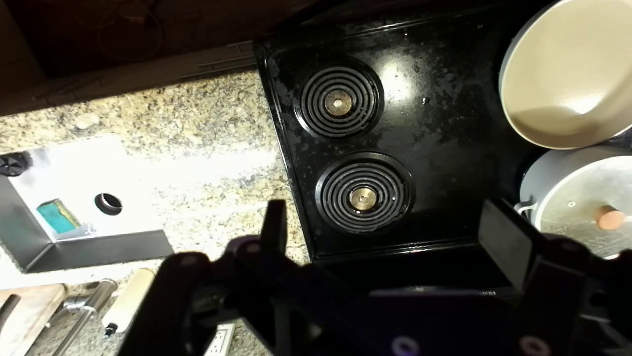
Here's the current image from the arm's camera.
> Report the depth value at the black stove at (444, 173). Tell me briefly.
Relative to the camera, the black stove at (444, 173) sits at a depth of 0.808 metres.
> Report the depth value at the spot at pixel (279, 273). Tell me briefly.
Relative to the camera, the spot at pixel (279, 273) sits at a depth of 0.098 metres.
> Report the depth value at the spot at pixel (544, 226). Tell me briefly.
Relative to the camera, the spot at pixel (544, 226) sits at a depth of 0.744 metres.
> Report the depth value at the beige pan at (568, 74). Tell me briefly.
Relative to the camera, the beige pan at (568, 74) sits at a depth of 0.651 metres.
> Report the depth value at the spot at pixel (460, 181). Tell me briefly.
Relative to the camera, the spot at pixel (460, 181) sits at a depth of 0.818 metres.
